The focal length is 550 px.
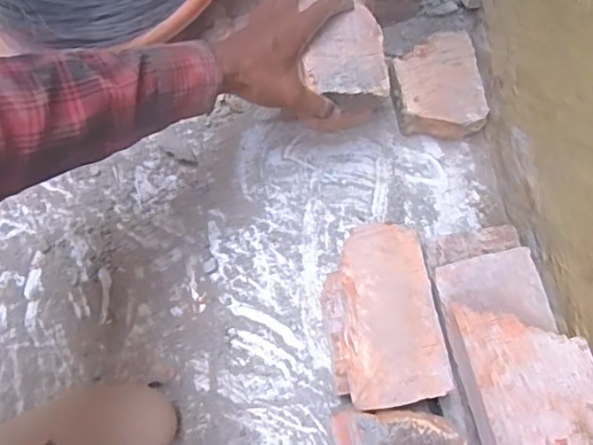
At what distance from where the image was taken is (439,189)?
60.8 centimetres

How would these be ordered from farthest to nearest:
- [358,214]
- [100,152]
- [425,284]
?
[358,214]
[425,284]
[100,152]

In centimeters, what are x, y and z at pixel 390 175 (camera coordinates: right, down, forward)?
(10.5, -5.2, 61.2)

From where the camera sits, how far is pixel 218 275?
58.0cm

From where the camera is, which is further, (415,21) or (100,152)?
(415,21)

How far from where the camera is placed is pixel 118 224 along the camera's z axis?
0.598 m

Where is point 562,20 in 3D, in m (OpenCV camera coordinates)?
(0.211, -0.160, 0.430)

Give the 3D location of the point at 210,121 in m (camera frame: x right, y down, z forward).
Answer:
(-0.096, -0.113, 0.628)

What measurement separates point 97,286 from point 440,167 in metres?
0.388

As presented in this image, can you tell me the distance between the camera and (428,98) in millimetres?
590

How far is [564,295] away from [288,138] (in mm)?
327

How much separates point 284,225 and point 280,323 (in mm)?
105

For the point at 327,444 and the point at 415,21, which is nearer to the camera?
the point at 327,444

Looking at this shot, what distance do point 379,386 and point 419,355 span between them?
4.2 cm

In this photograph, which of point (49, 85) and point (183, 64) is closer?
point (49, 85)

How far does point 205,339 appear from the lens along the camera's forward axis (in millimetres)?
563

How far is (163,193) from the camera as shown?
60.9 centimetres

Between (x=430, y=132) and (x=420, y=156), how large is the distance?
2.8 centimetres

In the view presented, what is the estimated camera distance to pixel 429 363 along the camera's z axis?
455 millimetres

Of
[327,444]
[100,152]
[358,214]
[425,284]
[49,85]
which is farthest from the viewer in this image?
[358,214]

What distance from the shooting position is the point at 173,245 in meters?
0.591

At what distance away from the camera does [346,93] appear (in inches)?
20.56

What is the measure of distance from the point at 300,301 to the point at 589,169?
0.971 feet
